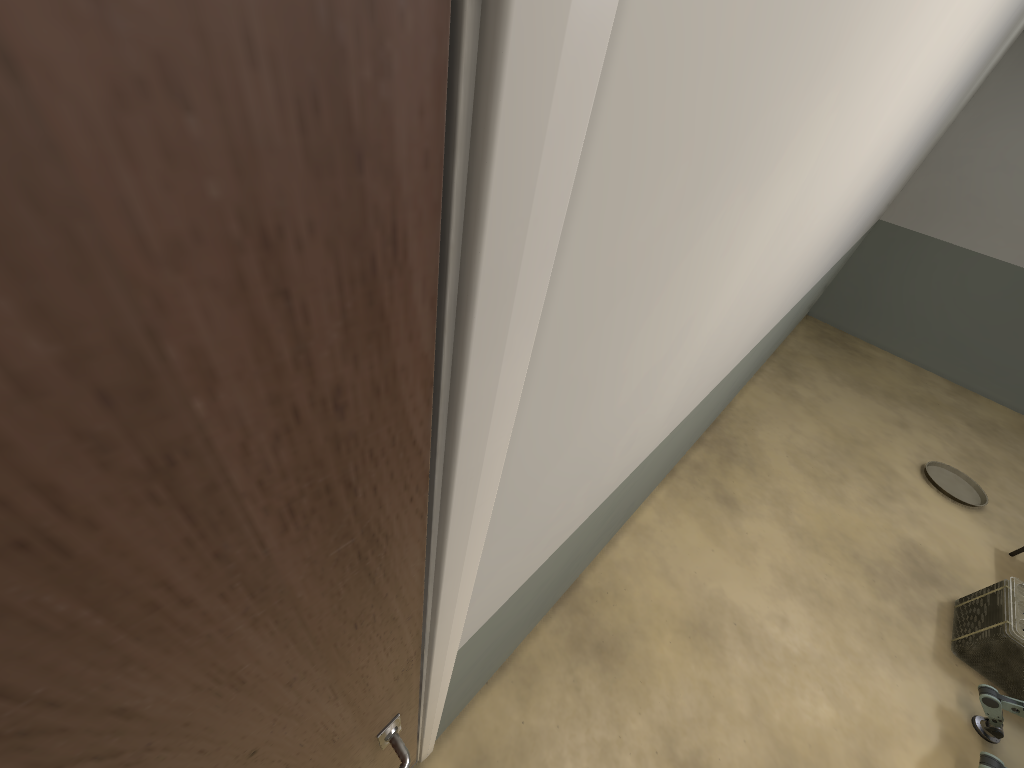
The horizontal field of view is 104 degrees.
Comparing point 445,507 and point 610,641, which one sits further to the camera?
point 610,641

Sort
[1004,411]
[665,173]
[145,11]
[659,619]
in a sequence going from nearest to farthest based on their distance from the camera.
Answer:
[145,11] → [665,173] → [659,619] → [1004,411]

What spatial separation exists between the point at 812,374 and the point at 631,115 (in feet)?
14.540

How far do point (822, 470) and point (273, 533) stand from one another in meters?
3.493

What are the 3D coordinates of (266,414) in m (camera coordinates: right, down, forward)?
(-0.091, 0.011, 0.148)

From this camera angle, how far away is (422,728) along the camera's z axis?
37.34 inches

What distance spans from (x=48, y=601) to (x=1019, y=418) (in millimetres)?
6051

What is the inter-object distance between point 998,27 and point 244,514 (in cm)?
252.3

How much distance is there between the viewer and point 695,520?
91.21 inches

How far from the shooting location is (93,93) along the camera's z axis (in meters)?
0.078

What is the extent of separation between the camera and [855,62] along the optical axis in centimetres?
42.0

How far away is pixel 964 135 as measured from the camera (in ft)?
11.115

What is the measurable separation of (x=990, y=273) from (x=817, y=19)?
17.266 feet

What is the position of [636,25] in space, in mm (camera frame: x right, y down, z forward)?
(52, -150, 168)

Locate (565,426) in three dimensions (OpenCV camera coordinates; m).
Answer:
(0.055, 0.044, 0.416)

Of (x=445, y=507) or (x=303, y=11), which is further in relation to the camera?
(x=445, y=507)

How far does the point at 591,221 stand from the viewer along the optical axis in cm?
22.9

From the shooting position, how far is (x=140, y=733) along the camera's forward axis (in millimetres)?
202

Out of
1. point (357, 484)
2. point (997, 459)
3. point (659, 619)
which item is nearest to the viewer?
point (357, 484)

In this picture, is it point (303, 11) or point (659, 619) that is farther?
point (659, 619)

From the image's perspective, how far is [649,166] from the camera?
24.1cm

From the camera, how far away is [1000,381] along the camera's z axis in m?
3.803

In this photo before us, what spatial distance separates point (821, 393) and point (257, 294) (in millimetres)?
4369
